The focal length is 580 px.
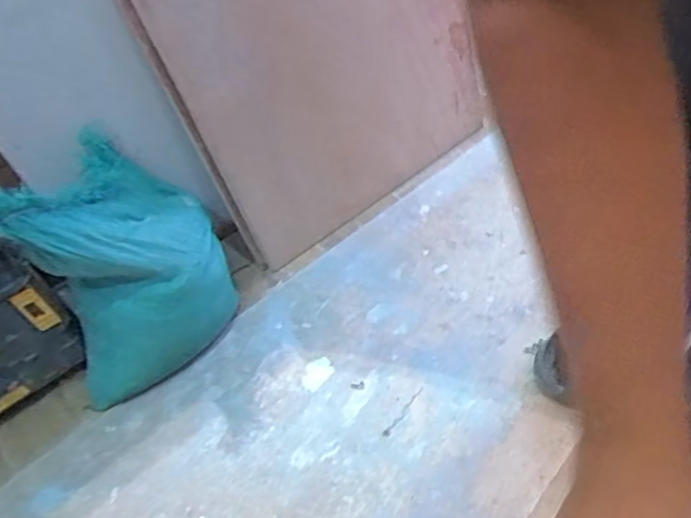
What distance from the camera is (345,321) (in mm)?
1028

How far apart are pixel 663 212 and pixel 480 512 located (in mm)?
648

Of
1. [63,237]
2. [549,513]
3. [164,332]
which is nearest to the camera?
[549,513]

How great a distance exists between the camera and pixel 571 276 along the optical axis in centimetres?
24.8

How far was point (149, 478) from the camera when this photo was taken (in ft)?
2.97

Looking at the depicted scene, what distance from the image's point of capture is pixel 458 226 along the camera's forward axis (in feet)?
3.65

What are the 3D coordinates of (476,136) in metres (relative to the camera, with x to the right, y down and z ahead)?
(0.291, -0.270, 1.251)

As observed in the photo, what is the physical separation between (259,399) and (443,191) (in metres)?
0.55

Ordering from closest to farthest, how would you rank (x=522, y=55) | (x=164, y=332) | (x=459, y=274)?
(x=522, y=55), (x=164, y=332), (x=459, y=274)

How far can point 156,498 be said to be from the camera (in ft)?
2.88

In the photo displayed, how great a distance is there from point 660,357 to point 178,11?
82.8cm

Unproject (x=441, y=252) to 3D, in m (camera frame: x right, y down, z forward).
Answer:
(0.185, -0.013, 1.085)

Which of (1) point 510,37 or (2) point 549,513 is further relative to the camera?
(2) point 549,513

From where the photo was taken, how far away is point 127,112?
1.05m

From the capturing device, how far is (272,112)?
1.01 m

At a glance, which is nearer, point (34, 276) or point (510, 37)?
point (510, 37)

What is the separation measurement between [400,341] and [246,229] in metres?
0.33

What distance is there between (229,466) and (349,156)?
587 millimetres

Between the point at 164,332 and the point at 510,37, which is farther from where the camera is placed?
the point at 164,332

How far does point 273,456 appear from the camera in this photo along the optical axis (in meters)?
0.90

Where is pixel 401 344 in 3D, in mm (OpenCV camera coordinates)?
(98, 144, 976)

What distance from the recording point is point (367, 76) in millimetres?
1092

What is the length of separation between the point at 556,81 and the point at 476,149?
1.00m
